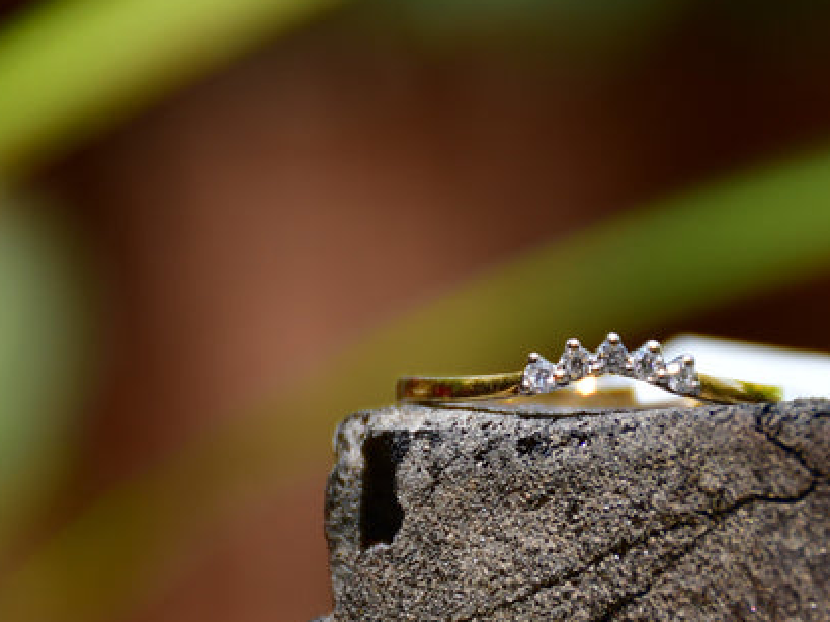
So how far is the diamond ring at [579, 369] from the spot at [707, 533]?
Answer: 1.6 centimeters
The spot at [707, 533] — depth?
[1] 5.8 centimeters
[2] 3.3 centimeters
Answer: [1]
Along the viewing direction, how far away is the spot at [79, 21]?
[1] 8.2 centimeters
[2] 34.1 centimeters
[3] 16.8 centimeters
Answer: [1]
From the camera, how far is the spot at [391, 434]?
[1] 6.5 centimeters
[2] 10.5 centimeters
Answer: [1]
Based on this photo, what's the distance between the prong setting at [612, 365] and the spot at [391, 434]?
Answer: 1.3 centimeters
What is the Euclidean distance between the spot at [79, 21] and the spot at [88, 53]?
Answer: 0.2 centimeters
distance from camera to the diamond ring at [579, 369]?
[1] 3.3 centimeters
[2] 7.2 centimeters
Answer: [2]
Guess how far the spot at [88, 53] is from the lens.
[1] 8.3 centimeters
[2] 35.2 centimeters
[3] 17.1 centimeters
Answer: [1]
